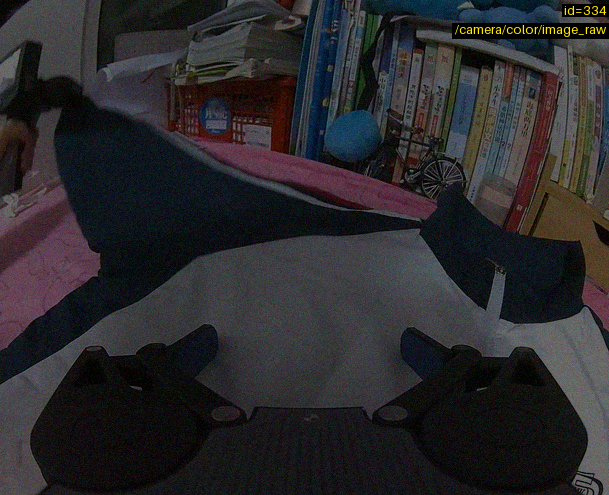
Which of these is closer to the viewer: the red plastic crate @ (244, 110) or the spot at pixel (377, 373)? Should be the spot at pixel (377, 373).
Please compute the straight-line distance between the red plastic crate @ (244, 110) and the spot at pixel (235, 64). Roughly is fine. The distance is about 10cm.
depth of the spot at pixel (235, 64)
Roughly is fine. Approximately 33cm.
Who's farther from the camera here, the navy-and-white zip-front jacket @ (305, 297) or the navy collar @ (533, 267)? The farther one is the navy collar.
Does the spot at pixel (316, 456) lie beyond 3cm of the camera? yes
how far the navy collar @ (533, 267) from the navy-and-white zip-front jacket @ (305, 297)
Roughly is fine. approx 22cm
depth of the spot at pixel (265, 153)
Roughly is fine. 41cm or so.
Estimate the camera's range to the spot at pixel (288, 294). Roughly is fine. Close to 18cm.
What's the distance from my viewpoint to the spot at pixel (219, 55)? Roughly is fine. Its depth is about 34cm.
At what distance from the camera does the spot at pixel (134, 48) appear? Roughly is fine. It's about 39cm away.
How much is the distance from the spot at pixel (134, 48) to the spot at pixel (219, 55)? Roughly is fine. Around 28cm.
